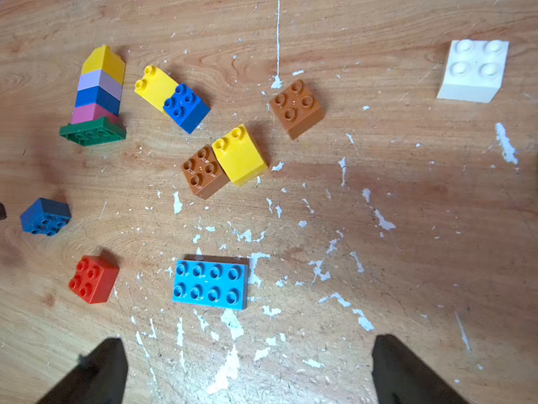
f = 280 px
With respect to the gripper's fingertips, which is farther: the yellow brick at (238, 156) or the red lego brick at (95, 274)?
the red lego brick

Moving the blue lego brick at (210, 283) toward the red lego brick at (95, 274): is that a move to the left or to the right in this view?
left

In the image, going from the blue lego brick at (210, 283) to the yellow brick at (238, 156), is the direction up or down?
up

